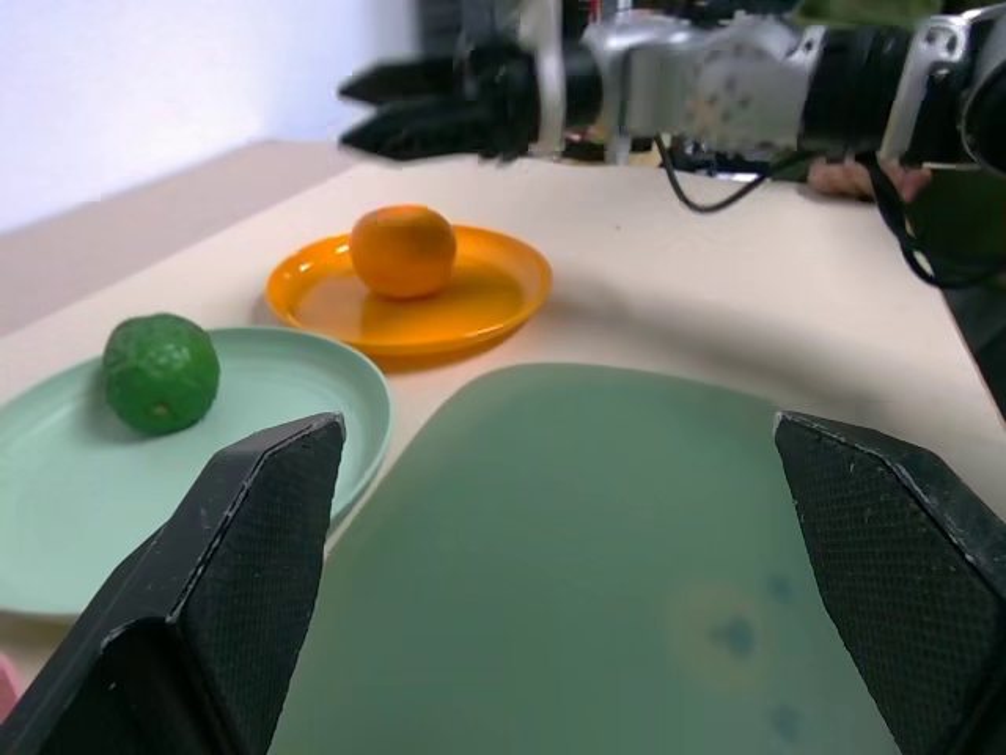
1. What's the minimum gripper opening that fits around the orange fruit at [404, 247]?
Approx. 72 millimeters.
